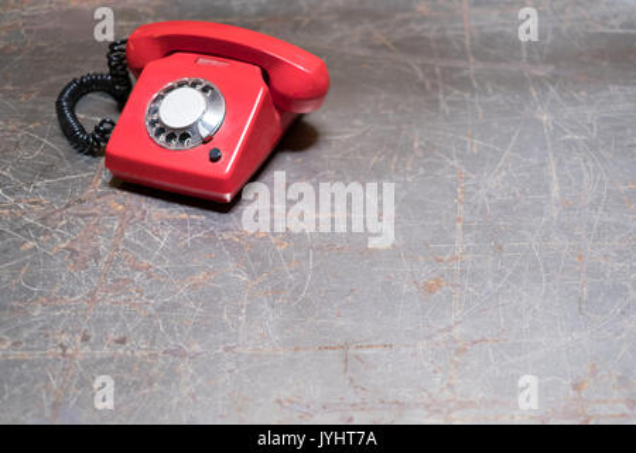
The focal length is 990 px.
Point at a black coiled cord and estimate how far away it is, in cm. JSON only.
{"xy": [84, 88], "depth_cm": 109.0}
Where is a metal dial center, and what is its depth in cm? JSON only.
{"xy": [181, 108], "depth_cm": 98.0}
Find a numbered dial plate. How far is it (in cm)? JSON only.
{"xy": [185, 113], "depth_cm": 97.7}
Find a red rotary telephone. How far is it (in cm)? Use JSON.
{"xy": [195, 104], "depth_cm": 98.1}
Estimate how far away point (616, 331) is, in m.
0.90
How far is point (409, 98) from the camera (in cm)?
112.4
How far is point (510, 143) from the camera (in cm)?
106.9
